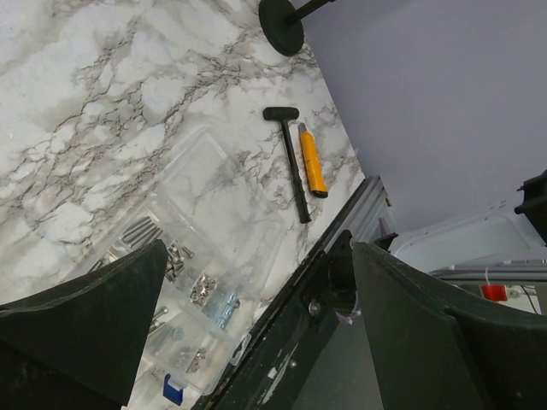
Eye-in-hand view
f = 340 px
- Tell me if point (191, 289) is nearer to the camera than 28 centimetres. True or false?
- false
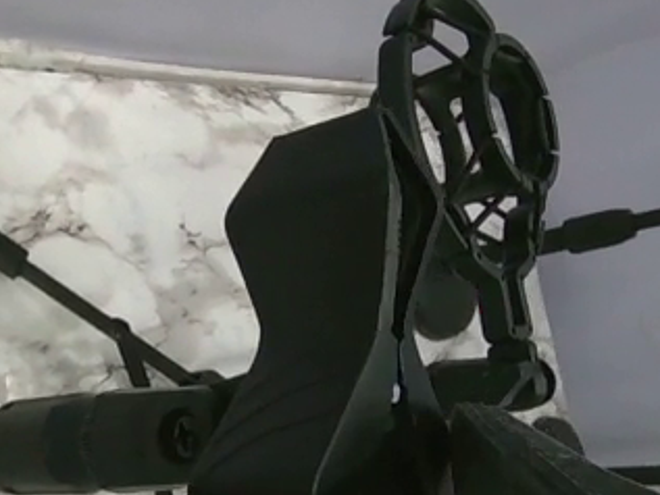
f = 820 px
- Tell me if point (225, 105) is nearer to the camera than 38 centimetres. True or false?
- false
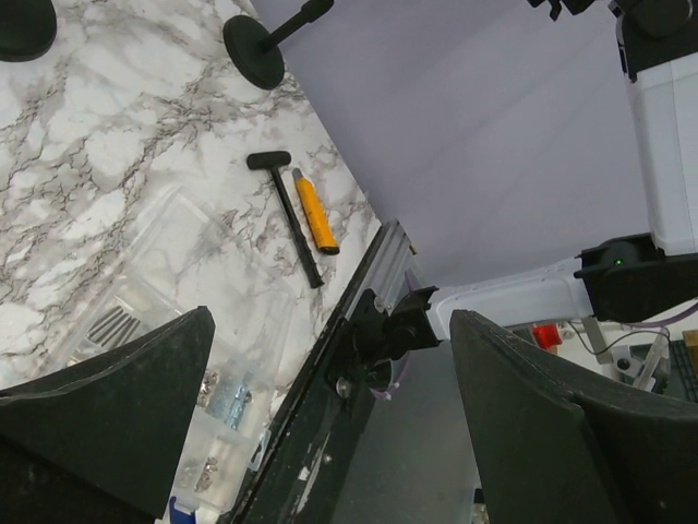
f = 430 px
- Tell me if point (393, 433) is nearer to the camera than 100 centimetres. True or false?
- true
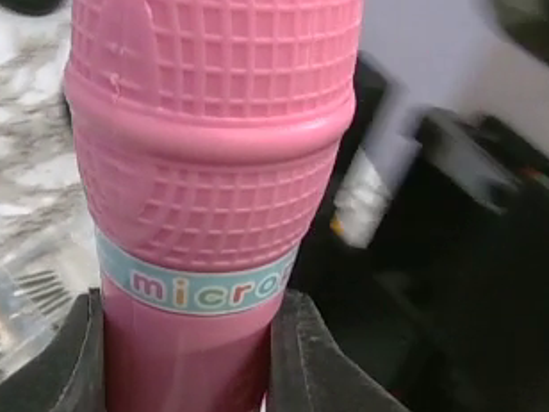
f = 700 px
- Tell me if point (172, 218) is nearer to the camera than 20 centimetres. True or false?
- true
